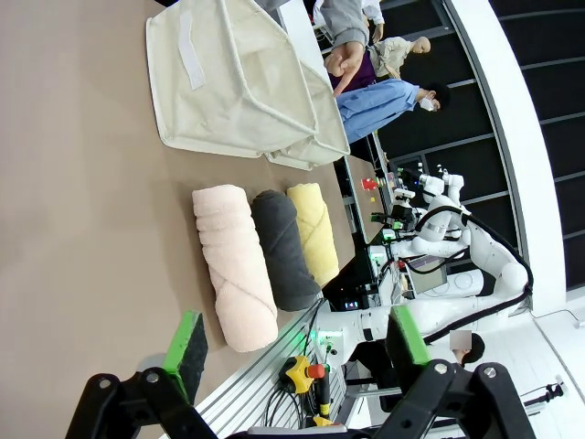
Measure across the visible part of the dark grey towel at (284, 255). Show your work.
Real size ≈ 20.6 cm
Edges: (265, 191), (301, 309)
Size in the image = √((301 - 265)² + (309 - 191)²) = 123 px
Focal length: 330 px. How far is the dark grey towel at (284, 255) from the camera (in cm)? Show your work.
Depth = focal length × real size / size in the image = 330 × 20.6 / 123 = 55.3 cm
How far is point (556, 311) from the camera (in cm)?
336.9
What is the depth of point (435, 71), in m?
3.634
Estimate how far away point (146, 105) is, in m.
0.385
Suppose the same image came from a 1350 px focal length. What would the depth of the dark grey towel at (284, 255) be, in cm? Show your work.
Depth = focal length × real size / size in the image = 1350 × 20.6 / 123 = 226.1 cm
